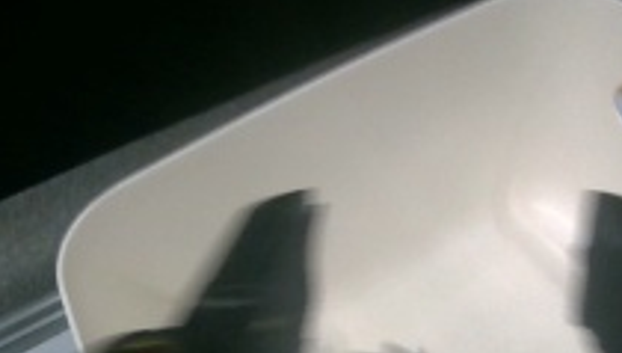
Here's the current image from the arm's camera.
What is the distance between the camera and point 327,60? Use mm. 1435 mm
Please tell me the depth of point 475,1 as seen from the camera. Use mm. 1478 mm
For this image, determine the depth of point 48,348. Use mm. 396 mm
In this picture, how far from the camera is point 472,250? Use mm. 373 mm
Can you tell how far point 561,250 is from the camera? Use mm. 358 mm
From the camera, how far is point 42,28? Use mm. 1161 mm
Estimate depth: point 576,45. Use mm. 306 mm
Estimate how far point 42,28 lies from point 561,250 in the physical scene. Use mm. 1041 mm
